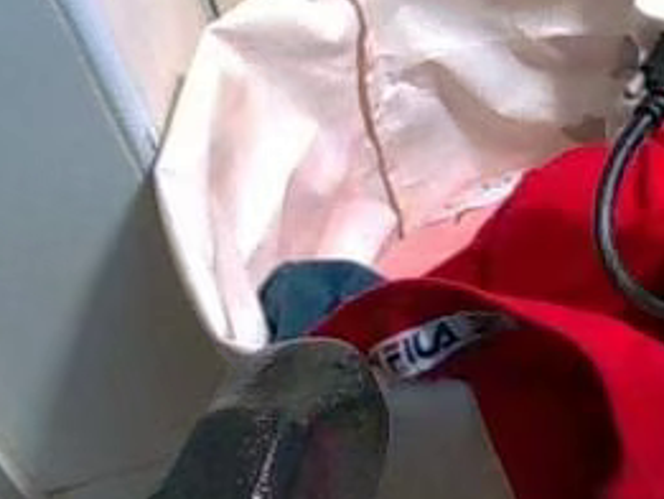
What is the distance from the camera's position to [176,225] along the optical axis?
1.238ft

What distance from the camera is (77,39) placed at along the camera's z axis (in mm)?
400

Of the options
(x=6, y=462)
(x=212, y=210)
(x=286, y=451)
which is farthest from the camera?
(x=6, y=462)

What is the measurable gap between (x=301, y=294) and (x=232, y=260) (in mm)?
32

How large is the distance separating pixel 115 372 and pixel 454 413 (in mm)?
262

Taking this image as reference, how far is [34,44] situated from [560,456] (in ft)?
0.841

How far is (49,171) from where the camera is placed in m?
0.432

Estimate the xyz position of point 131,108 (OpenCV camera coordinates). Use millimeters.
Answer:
(-79, -55, 424)

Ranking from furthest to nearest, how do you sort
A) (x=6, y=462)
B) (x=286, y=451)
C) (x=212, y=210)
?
(x=6, y=462)
(x=212, y=210)
(x=286, y=451)

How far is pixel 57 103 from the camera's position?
1.356 ft

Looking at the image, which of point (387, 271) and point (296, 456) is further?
point (387, 271)

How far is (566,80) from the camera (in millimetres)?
609

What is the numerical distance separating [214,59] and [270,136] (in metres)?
0.051

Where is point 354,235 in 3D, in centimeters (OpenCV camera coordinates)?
(1.4, -0.7, 59.5)

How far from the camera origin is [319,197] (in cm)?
55.2

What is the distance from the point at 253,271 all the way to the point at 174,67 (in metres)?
0.115

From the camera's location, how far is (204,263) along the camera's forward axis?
36.4 centimetres

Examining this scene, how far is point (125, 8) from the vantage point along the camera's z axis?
446 millimetres

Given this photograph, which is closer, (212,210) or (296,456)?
(296,456)

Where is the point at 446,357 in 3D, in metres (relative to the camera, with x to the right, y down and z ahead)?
(0.031, 0.029, 0.273)

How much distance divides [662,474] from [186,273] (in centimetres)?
17.5

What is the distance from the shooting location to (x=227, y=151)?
471 mm
